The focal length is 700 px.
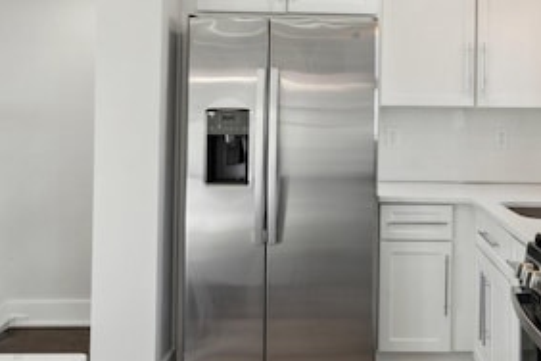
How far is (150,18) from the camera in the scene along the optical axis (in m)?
3.33

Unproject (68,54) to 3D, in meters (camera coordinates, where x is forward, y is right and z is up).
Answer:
(4.55, -1.25, 0.80)

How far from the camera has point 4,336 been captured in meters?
4.60

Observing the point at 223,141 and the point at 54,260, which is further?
the point at 54,260

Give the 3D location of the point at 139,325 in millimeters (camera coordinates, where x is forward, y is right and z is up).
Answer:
(3444, -591, -660)

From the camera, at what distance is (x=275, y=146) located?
335 cm

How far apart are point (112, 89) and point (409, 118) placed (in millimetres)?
1706

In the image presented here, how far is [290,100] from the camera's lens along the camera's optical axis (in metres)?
3.36

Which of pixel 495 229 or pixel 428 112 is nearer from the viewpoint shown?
pixel 495 229

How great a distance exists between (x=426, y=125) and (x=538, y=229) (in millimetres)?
1687

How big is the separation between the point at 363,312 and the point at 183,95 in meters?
1.38

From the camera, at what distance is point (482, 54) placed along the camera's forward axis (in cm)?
375

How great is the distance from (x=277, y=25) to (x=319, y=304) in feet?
4.43

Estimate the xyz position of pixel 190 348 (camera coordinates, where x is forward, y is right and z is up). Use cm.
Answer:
(350, -36, -79)

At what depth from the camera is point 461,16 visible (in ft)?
12.3

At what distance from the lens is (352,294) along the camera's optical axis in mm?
3421

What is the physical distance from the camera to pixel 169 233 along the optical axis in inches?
142

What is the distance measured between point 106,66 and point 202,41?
1.49 feet

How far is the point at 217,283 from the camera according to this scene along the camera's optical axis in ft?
11.3

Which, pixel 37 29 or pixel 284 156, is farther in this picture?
pixel 37 29

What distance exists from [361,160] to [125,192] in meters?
1.11
